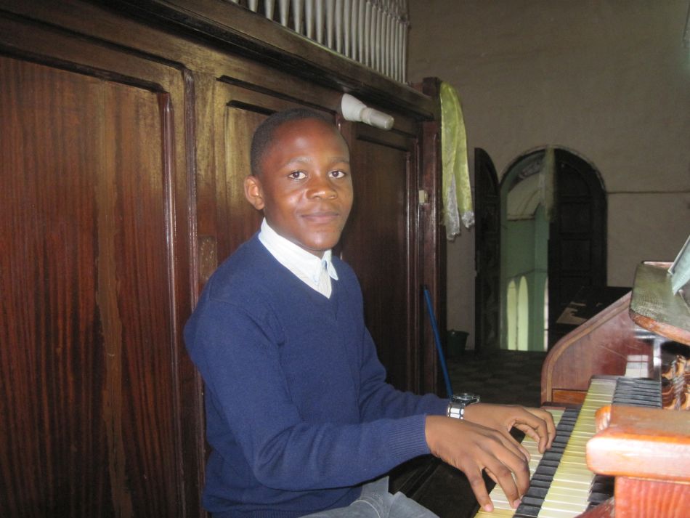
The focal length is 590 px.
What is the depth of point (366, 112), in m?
2.934
